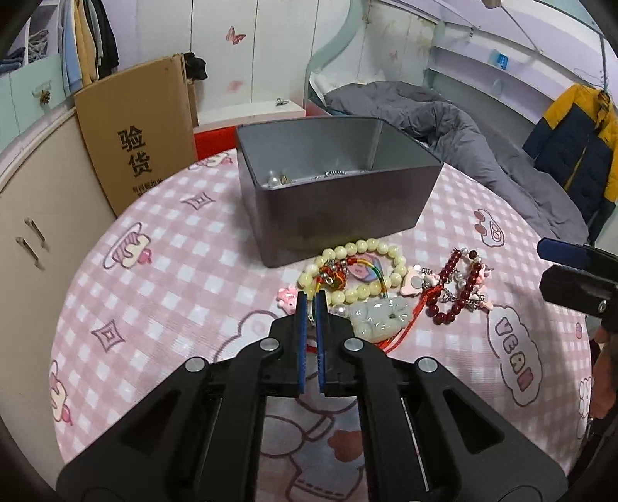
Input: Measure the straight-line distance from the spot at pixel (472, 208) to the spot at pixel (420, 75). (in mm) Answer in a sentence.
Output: The straight-line distance between the spot at pixel (472, 208) and the spot at pixel (420, 75) is 2135 mm.
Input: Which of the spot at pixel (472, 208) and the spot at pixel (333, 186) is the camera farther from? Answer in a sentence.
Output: Between the spot at pixel (333, 186) and the spot at pixel (472, 208), the one that lies farther from the camera is the spot at pixel (472, 208).
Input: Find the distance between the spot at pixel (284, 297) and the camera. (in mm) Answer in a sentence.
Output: Along the camera's viewing axis, the spot at pixel (284, 297) is 147 mm out.
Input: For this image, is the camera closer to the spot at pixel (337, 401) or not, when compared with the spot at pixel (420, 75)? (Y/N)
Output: Y
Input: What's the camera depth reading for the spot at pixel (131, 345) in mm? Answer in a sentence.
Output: The distance from the camera to the spot at pixel (131, 345) is 110 mm.
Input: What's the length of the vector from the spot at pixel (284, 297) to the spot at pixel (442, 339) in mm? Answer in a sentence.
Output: Going straight from the spot at pixel (284, 297) to the spot at pixel (442, 339) covers 111 mm.
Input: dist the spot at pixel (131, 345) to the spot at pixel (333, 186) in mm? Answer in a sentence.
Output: The spot at pixel (333, 186) lies at a distance from the spot at pixel (131, 345) of about 163 mm.
